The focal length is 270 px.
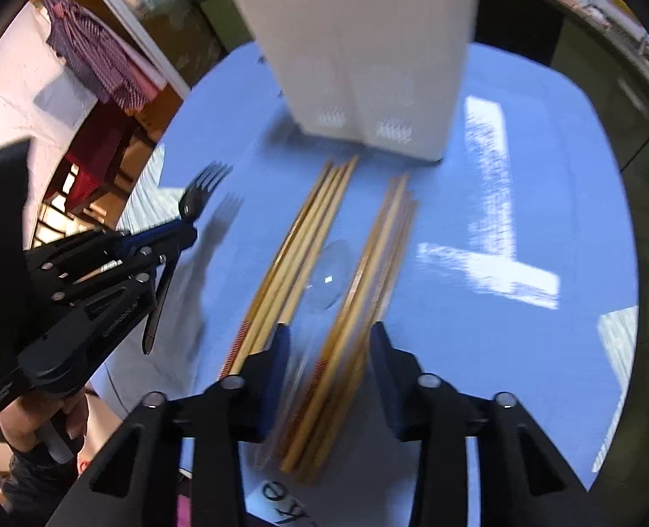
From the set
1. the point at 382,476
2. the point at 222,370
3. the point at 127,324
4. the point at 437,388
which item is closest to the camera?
the point at 437,388

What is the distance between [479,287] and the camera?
0.16 m

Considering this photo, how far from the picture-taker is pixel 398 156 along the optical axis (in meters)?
0.20

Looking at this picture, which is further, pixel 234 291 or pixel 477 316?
pixel 234 291

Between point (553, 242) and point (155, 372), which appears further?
point (155, 372)

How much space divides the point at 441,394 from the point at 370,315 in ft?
0.34

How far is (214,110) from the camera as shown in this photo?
0.29 metres

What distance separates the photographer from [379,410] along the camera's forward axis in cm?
15.4

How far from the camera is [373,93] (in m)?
0.15

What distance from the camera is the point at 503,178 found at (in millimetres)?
178

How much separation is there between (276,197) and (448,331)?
0.553 feet

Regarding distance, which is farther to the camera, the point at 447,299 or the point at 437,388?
the point at 447,299

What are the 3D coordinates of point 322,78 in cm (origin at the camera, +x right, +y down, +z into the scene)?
(-0.1, -12.8, 15.2)

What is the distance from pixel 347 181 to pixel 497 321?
0.505 feet

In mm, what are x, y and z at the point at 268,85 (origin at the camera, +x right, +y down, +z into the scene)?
(-70, -224, 276)

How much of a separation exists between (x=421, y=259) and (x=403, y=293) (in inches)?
1.07

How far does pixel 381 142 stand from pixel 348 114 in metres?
0.04

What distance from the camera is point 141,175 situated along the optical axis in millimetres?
283

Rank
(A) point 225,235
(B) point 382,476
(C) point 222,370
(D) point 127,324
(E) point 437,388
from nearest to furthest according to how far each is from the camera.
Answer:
(E) point 437,388 < (D) point 127,324 < (B) point 382,476 < (C) point 222,370 < (A) point 225,235

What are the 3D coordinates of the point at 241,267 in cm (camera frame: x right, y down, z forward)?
(-6.6, 0.3, 20.5)

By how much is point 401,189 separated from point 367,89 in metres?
0.08

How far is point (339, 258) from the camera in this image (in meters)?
0.19

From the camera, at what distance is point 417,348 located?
6.33 inches
